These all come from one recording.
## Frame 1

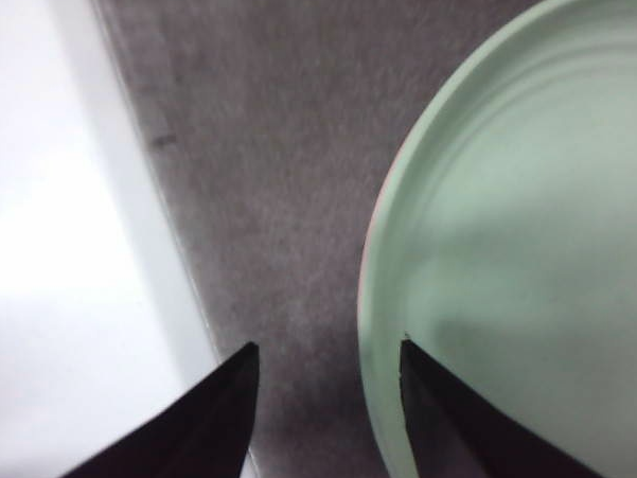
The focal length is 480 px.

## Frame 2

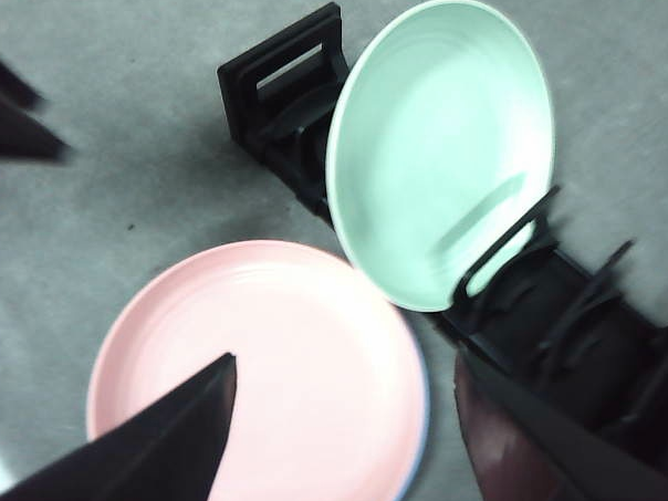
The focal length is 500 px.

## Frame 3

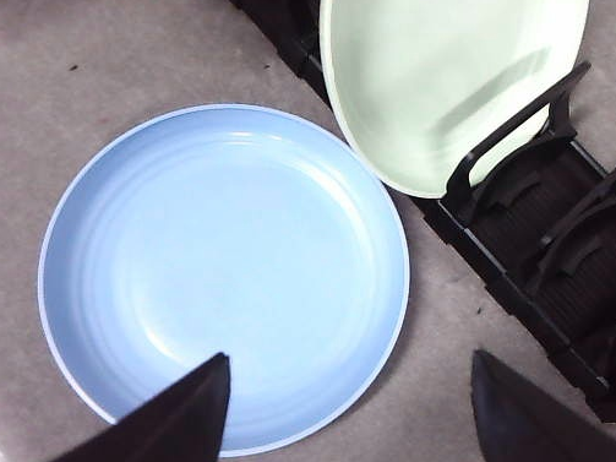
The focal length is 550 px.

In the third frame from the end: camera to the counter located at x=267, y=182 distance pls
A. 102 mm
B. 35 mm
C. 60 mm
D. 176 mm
D
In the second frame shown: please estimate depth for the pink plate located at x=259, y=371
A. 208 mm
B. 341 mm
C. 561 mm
B
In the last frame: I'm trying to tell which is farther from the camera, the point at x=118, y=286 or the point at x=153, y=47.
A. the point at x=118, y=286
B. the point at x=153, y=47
B
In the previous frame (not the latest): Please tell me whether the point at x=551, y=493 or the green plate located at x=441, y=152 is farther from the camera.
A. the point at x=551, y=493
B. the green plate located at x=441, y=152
B
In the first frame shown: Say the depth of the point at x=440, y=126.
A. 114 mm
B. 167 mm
B
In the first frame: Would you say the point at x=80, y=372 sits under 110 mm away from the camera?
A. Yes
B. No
B
